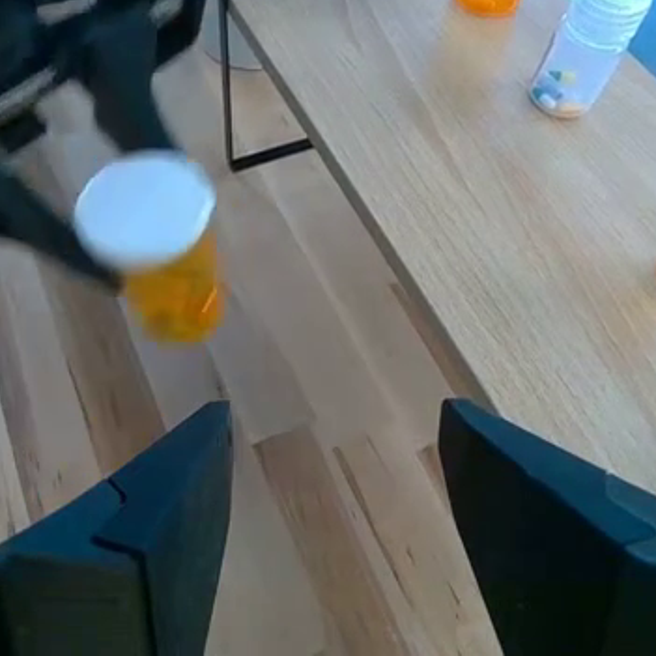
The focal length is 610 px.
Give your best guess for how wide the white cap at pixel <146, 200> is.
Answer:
4.9 centimetres.
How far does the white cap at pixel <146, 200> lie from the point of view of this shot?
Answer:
21.1 centimetres.
